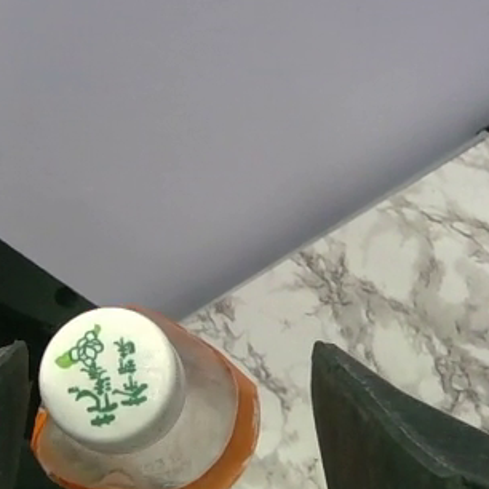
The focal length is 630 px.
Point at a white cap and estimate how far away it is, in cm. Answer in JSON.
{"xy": [111, 376], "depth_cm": 12.8}
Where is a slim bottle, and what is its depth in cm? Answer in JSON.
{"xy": [146, 425], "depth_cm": 12.5}
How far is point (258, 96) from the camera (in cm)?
68.3
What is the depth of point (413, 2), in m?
0.693
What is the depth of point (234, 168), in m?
0.726
